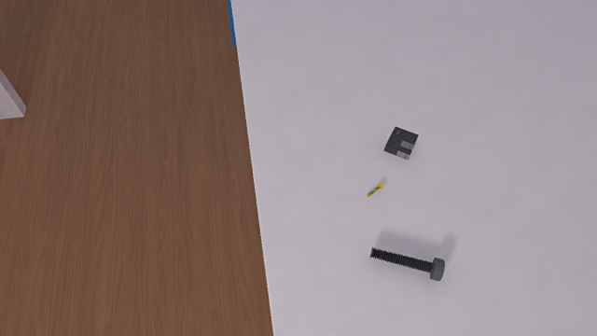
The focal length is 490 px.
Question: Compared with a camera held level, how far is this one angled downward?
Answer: 56 degrees.

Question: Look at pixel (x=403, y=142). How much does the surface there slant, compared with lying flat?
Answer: 14 degrees.

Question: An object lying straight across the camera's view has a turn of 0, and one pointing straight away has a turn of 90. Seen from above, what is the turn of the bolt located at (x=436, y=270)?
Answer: 15 degrees.

